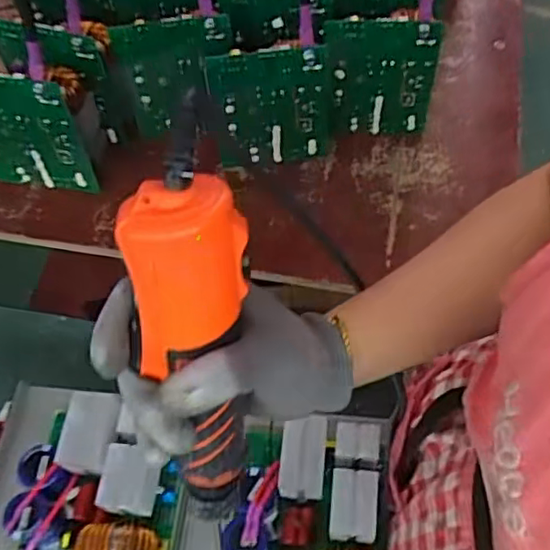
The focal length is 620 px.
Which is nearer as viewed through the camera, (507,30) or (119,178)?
(119,178)

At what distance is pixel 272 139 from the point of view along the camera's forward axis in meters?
0.689

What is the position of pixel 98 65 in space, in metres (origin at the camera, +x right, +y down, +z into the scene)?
(-0.175, -0.209, 0.633)

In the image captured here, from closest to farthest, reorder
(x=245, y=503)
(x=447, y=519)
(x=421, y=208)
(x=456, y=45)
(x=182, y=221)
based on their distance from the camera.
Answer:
(x=182, y=221), (x=447, y=519), (x=245, y=503), (x=421, y=208), (x=456, y=45)

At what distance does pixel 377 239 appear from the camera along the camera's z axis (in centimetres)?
67.1

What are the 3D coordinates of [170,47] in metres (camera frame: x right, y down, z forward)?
(-0.105, -0.230, 0.637)

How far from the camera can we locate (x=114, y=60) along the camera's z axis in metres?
0.642

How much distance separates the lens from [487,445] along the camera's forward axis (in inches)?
9.94

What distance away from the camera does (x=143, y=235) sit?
23.7 centimetres

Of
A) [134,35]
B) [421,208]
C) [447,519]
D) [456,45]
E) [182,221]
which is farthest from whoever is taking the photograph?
[456,45]

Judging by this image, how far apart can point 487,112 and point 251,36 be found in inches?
11.90

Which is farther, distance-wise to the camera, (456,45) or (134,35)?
(456,45)

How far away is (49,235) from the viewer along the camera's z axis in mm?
674

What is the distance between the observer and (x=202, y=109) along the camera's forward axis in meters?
0.710

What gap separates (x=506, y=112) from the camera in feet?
2.499

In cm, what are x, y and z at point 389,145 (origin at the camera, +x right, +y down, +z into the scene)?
(13.8, -15.5, 73.7)

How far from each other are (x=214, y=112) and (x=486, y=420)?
54.3 centimetres

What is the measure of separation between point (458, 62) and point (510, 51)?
0.084 m

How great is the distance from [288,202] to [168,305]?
1.480ft

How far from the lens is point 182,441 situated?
0.290 metres

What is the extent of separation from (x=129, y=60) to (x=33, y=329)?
0.993 ft

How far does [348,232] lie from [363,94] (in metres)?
0.157

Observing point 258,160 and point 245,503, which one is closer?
point 245,503
